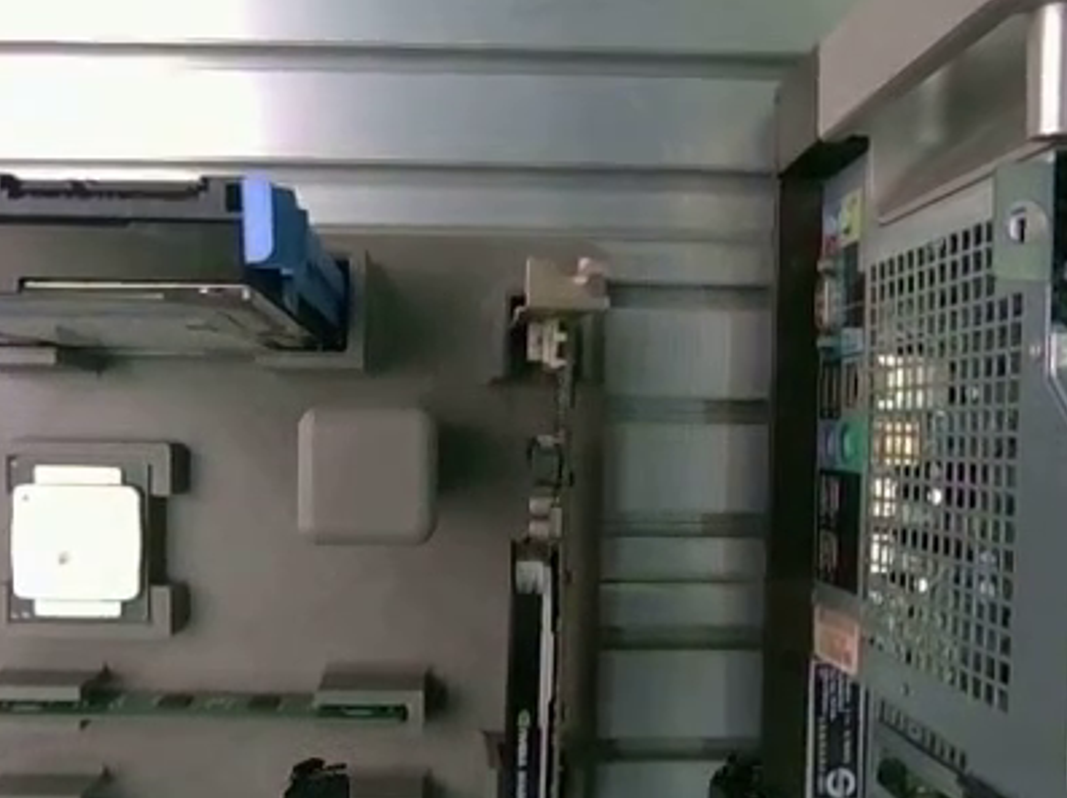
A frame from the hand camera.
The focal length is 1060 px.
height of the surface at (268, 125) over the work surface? About 0.000 metres
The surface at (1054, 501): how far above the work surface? About 0.158 metres
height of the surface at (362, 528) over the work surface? About 0.147 metres
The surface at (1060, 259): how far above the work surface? About 0.151 metres
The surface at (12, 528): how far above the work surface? About 0.022 metres
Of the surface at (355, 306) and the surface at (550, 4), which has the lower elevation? The surface at (550, 4)
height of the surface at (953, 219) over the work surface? About 0.108 metres
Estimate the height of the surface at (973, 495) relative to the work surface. About 0.121 metres
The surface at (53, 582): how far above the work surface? About 0.023 metres
